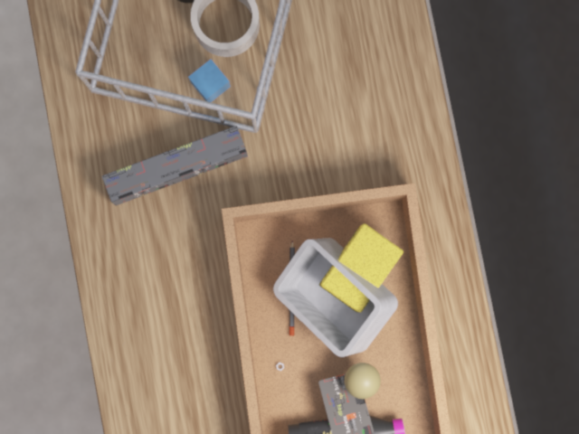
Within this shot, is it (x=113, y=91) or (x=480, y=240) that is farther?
(x=480, y=240)

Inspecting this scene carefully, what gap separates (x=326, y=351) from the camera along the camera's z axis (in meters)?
1.758

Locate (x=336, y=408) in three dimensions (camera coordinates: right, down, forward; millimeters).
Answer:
(62, 255, 1704)

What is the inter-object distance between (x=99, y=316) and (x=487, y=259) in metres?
0.985

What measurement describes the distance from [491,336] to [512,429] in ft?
0.426

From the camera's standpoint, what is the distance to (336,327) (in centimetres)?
172.9

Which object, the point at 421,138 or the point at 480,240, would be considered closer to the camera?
the point at 421,138

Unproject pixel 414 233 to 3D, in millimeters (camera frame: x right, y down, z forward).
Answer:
(166, 22, 1701)

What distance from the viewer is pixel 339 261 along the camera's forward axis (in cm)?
167.5

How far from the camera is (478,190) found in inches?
96.75

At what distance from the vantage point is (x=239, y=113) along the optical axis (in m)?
1.665

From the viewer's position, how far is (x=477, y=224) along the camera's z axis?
2.546 meters

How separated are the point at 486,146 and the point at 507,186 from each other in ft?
0.473

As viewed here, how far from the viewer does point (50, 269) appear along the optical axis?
8.399 feet

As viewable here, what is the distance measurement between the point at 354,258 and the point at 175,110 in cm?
33.4

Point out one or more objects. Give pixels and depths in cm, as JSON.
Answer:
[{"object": "sponge", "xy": [365, 263], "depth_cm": 167.7}, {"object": "box", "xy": [175, 165], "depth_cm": 173.7}]

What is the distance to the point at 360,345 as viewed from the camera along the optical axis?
1.682m

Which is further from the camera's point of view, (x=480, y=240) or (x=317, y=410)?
(x=480, y=240)
